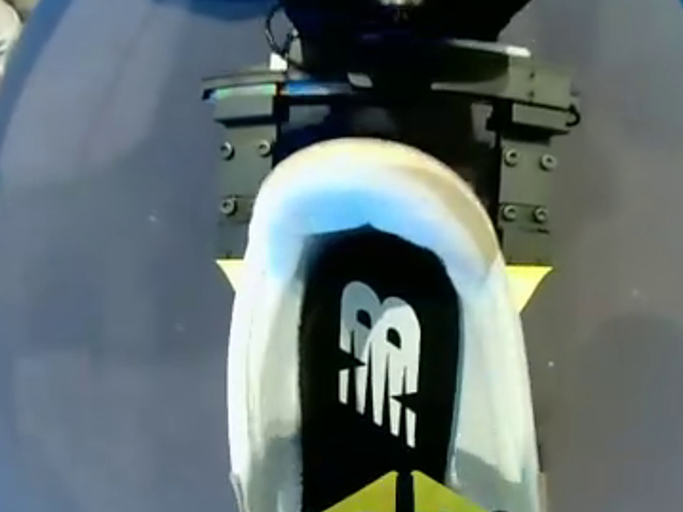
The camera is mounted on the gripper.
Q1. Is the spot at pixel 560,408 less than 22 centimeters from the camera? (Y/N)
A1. Y

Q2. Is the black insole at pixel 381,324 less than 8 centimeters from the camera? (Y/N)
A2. N

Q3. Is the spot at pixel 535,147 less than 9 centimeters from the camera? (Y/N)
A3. N

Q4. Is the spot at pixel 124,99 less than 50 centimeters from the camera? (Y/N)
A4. Y

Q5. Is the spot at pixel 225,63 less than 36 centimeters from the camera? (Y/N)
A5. Y

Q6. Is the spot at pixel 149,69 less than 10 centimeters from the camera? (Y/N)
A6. N

